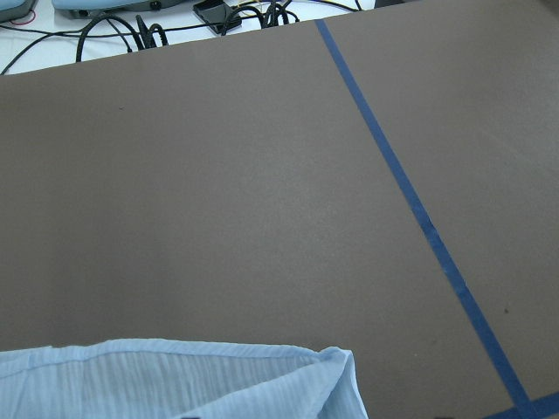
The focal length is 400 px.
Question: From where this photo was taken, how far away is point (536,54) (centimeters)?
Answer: 40.9 cm.

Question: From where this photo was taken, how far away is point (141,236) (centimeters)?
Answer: 30.1 cm.

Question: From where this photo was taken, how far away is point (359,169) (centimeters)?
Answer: 33.3 cm.

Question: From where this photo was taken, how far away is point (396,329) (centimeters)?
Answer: 26.2 cm.

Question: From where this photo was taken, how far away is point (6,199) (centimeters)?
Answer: 32.1 cm.

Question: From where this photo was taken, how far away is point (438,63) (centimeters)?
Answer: 40.4 cm.

